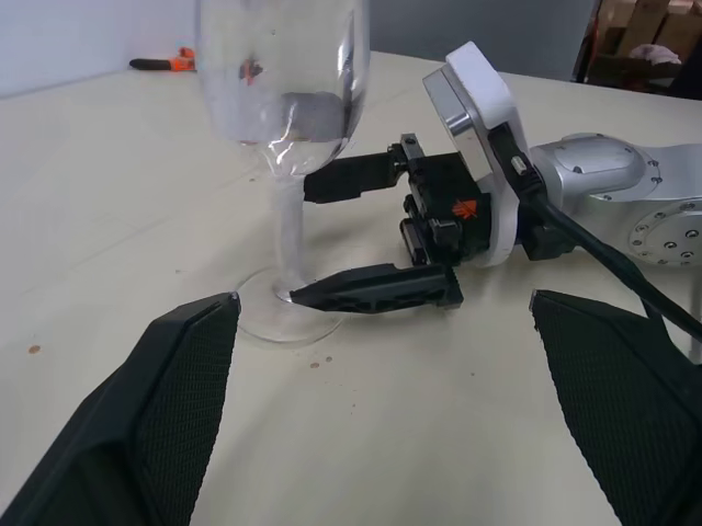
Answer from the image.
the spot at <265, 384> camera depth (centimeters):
19
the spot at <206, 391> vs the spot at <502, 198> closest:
spot at <206, 391>
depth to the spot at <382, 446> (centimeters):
17
